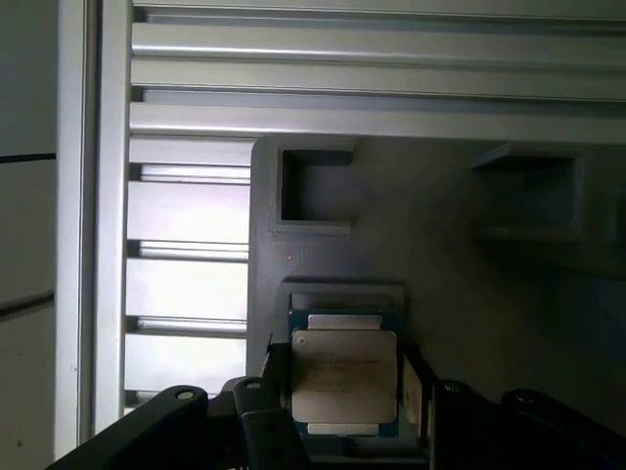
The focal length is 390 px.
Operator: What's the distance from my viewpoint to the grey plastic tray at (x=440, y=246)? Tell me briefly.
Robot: Close to 19.0 centimeters.
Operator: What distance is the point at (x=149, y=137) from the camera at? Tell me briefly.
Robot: Somewhere near 19.7 centimeters.
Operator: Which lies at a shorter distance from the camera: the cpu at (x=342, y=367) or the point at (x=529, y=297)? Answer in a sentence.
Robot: The cpu at (x=342, y=367) is nearer.
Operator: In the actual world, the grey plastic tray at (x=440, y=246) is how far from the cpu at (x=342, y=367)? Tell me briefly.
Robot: About 7.9 centimeters apart.
